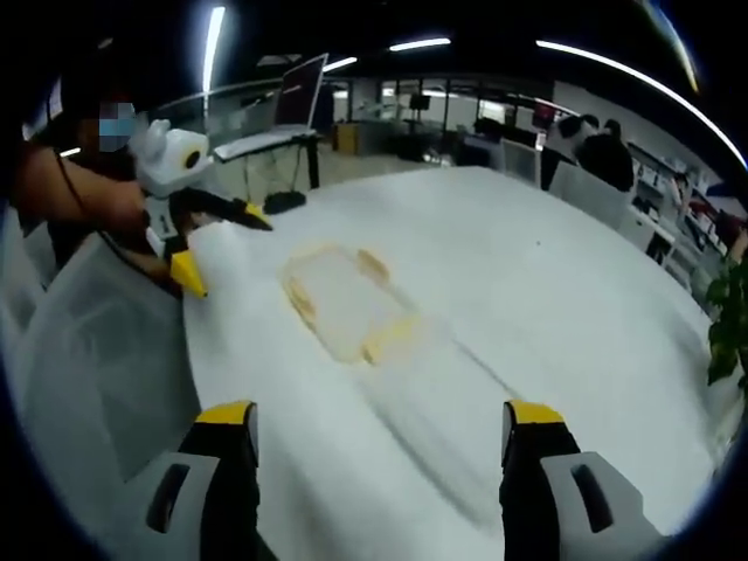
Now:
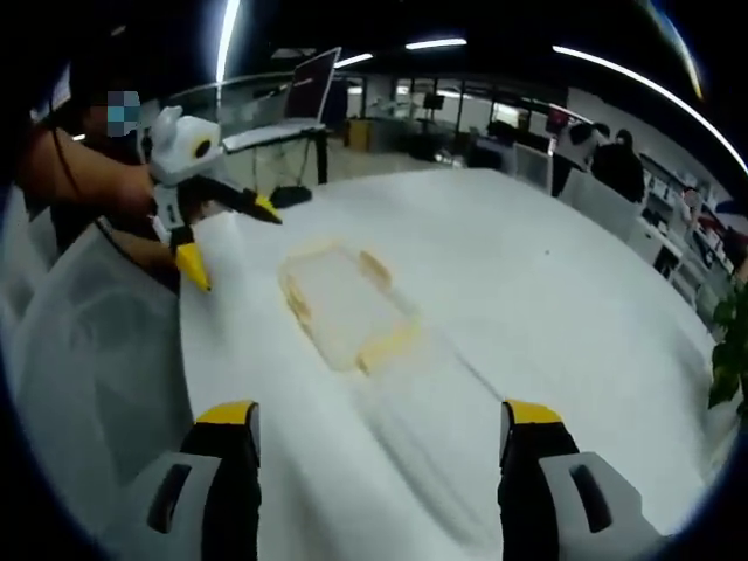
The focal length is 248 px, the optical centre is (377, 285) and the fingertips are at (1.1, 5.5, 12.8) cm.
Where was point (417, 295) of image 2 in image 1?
[415, 289]
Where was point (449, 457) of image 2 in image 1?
[456, 438]
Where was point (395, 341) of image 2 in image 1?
[397, 332]
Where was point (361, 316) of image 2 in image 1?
[363, 310]
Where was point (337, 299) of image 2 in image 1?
[338, 296]
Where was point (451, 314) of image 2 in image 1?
[449, 306]
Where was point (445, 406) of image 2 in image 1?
[450, 391]
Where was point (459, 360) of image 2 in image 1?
[461, 349]
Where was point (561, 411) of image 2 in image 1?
[561, 410]
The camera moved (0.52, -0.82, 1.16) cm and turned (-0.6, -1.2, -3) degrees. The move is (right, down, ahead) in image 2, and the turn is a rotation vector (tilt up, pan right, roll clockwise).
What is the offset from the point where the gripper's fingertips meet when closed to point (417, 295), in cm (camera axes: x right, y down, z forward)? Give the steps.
In image 1: (415, 289)
Lens distortion: small
With the camera's turn undone = (415, 289) rotated by (0.6, 1.2, 3) degrees = (420, 289)
Disparity in y = 289 - 295 = -6 px, too small to triangulate
Depth: about 29.1 cm
Right of the camera = (x - centre x) * depth / focal length = (417 - 377) * 29.1 / 248 = 4.7 cm
Down from the camera = (y - centre y) * depth / focal length = (295 - 285) * 29.1 / 248 = 1.2 cm
From the fingertips = (right, down, depth) - fingertips = (4.7, 1.2, 29.1) - (1.1, 5.5, 12.8) = (3.6, -4.3, 16.3) cm
Is that point where the fingertips would close? no
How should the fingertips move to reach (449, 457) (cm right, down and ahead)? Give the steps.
In image 1: (456, 438)
Lens distortion: too large to triangulate
Depth: about 15.1 cm
Right of the camera: about 5.5 cm
Down from the camera: about 13.2 cm
From the fingertips = (right, down, depth) - fingertips = (5.5, 13.2, 15.1) - (1.1, 5.5, 12.8) = (4.4, 7.7, 2.3) cm
Is that point where the fingertips would close? no
